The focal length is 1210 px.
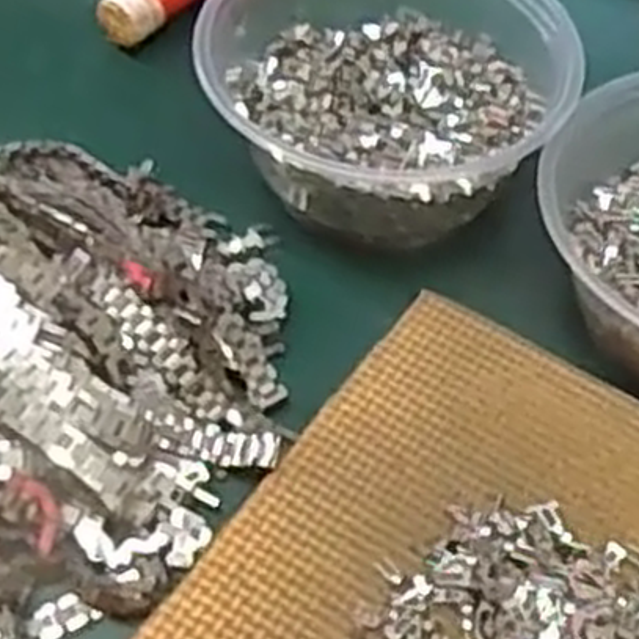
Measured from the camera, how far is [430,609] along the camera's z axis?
0.35m

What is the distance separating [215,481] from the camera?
388 millimetres

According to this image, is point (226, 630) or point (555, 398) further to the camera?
point (555, 398)

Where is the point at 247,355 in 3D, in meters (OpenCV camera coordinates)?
(-0.024, 0.012, 0.410)

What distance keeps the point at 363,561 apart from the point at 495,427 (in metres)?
0.07

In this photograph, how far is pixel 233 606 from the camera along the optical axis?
0.36 m

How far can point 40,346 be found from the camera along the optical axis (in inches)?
14.42

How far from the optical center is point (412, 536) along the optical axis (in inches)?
14.59

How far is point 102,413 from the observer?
0.37 m

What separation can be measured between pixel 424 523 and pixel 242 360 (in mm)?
84

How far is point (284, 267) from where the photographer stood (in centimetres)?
44.6

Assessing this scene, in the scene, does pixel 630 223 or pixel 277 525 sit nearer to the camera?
pixel 277 525

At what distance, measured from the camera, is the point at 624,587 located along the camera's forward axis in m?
0.36

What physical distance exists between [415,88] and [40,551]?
8.91 inches

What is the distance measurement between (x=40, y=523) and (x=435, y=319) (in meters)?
0.15

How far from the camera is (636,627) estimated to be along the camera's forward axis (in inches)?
13.76

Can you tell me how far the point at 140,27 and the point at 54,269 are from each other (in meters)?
0.16

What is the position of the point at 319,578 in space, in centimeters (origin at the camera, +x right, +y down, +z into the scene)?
(0.0, 7.7, 36.4)

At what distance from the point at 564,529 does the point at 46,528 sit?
0.15m

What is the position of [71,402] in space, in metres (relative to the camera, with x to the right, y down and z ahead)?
(-0.071, 0.024, 0.363)
